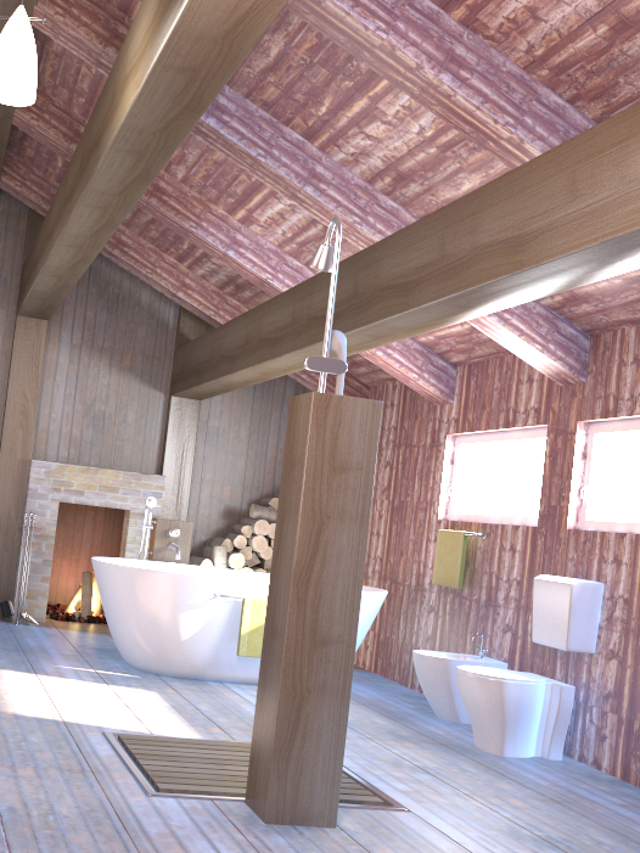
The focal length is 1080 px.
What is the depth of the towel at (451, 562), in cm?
688.6
